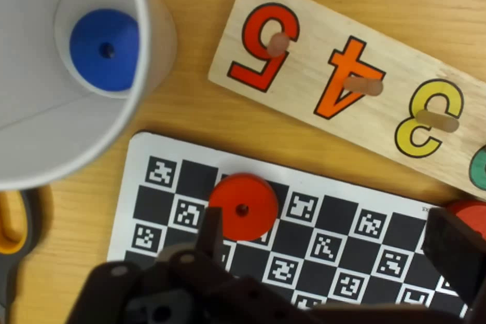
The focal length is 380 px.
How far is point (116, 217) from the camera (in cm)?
21.4
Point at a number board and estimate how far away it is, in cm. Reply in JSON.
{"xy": [391, 100], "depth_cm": 19.1}
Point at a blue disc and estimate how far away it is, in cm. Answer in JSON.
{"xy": [93, 52], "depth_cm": 18.2}
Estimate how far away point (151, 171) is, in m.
0.21
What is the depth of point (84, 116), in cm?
16.1
